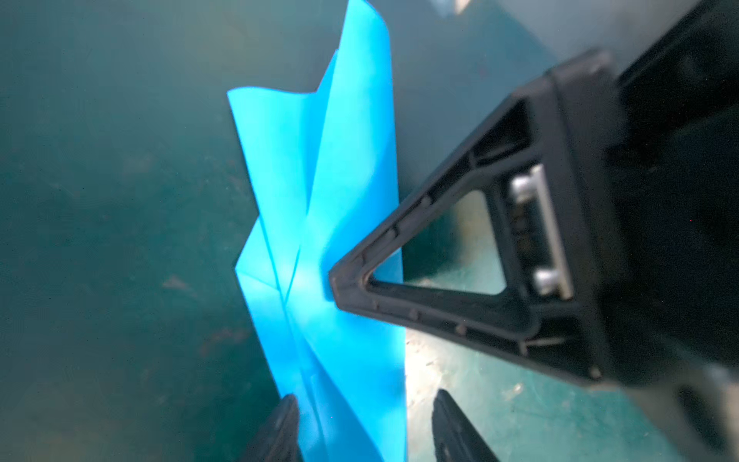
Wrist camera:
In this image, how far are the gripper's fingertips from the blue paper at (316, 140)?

About 0.089 m.

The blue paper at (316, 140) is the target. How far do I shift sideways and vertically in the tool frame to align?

Left: 0.018 m, then up: 0.075 m.

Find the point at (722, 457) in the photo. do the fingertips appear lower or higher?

Higher.

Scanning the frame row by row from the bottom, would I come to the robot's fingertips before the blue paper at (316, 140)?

Yes.

